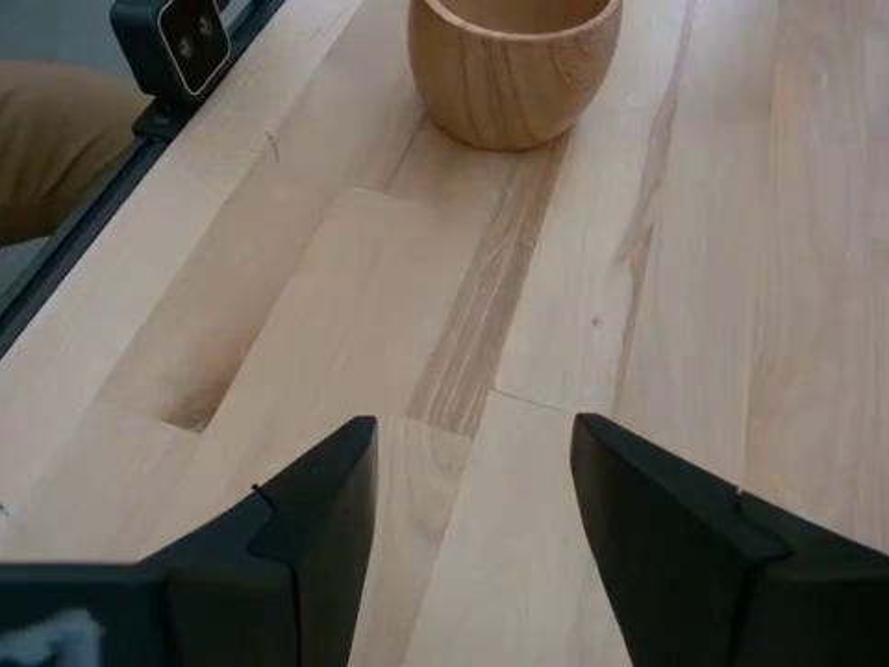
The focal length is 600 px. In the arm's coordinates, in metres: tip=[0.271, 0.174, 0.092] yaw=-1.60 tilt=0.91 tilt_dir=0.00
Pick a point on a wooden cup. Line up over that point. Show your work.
Wooden cup: pixel (510, 56)
Where the gripper would land: (459, 556)
Gap right in the picture: about 0.025 m
Gap up in the picture: about 0.179 m
Picture right, in the arm's axes = (cos(yaw), sin(yaw)) = (cos(-1.60), sin(-1.60)) = (-0.029, -1.000)
Picture up, in the arm's axes = (-sin(yaw), cos(yaw)) = (1.000, -0.029)
Move = gap right * picture right + gap up * picture up = 0.025 * (-0.029, -1.000) + 0.179 * (1.000, -0.029) = (0.178, -0.030) m
Target = tip + move = (0.271, 0.174) + (0.178, -0.030) = (0.449, 0.144) m
Distance to move = sqrt(0.178^2 + (-0.030)^2) = 0.181 m
Lined up already (within 0.02 m)? 0.181 >= 0.02, so no
